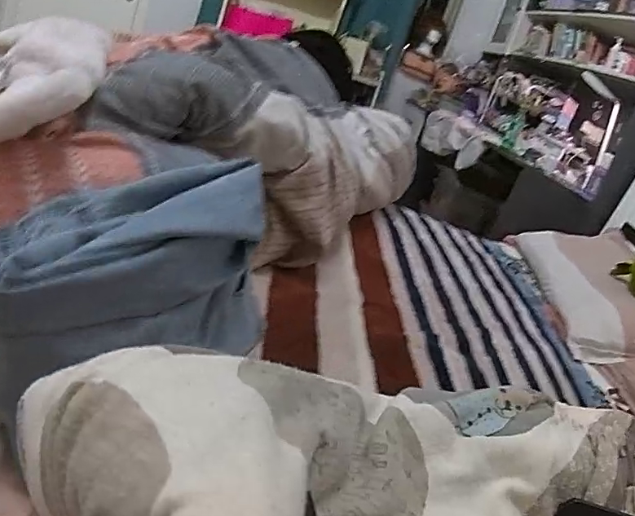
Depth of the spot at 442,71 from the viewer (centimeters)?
286.6 cm.

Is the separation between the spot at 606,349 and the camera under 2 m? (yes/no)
Yes.

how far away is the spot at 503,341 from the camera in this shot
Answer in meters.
0.889 m.

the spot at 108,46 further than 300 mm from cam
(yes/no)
Yes.

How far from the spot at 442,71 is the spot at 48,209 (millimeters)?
2932 mm.

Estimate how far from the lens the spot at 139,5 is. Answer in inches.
103.3 in.

